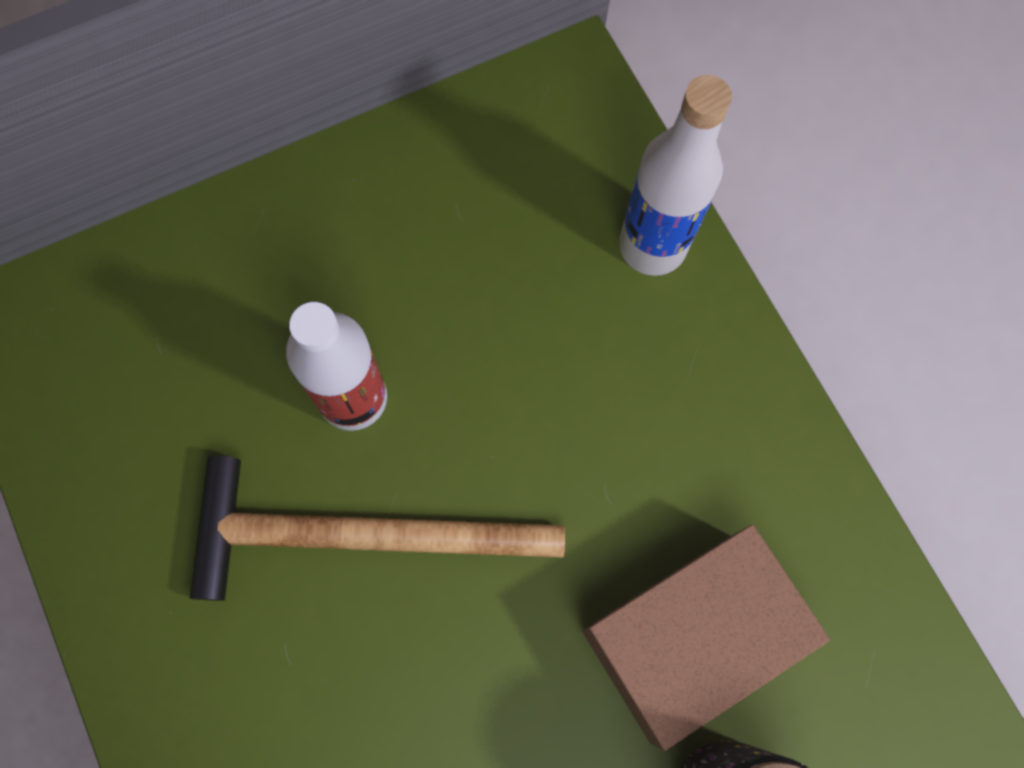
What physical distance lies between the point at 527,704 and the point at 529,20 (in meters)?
0.586

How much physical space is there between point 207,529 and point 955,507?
1098 millimetres

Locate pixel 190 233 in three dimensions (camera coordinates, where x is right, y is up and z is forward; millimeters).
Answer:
(-280, 131, 845)

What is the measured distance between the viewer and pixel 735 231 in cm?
152.0

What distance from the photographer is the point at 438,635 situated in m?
0.754

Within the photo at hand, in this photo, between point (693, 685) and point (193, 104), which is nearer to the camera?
point (693, 685)

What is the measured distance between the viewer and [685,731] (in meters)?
0.672

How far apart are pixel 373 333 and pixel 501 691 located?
0.309 meters

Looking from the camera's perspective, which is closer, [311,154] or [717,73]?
[311,154]

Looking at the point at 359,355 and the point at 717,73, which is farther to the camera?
the point at 717,73

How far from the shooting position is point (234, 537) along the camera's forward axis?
750 mm

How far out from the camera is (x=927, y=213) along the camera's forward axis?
5.033 feet

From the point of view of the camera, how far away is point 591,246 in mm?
847

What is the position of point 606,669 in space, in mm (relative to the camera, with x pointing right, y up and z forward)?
(72, -217, 737)

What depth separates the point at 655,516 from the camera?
78.2 centimetres

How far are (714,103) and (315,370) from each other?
0.318 m

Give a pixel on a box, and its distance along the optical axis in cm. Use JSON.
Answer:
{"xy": [705, 637], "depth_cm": 69.0}

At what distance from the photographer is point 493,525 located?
0.757m
